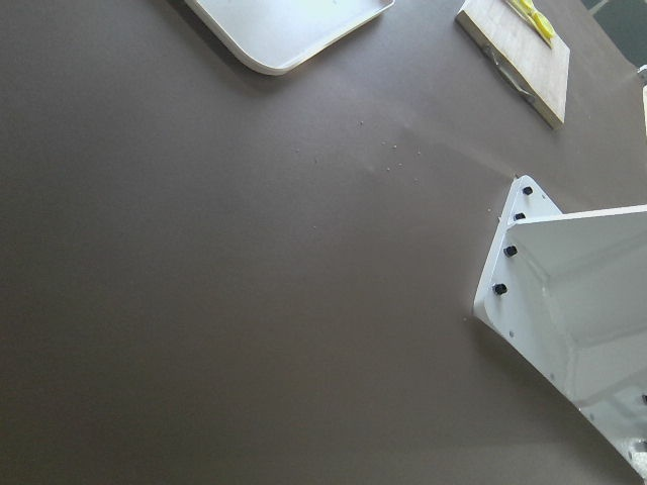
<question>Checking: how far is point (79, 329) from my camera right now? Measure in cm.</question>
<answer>23.0 centimeters</answer>
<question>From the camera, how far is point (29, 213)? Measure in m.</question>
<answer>0.239 meters</answer>
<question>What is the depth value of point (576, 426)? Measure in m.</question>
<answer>0.434 meters</answer>
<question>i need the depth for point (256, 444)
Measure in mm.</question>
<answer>257 millimeters</answer>
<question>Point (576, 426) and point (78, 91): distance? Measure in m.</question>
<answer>0.487 meters</answer>
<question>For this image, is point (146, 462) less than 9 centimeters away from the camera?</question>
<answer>No</answer>
